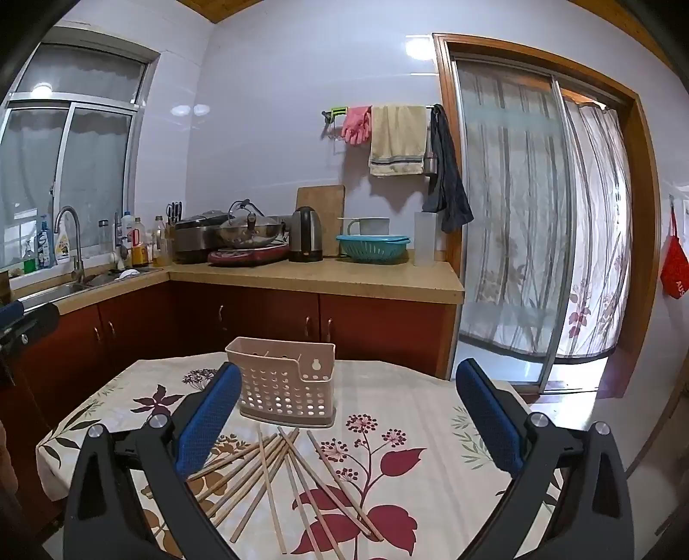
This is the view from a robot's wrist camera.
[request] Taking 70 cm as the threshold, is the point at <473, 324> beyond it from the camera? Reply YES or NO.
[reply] YES
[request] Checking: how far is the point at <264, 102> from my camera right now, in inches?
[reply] Looks like 48.6 in.
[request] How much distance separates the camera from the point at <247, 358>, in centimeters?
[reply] Roughly 40.0 cm from the viewpoint.
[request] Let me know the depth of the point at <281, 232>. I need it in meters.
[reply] I'd say 1.171 m.
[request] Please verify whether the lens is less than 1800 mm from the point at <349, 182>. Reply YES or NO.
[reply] YES
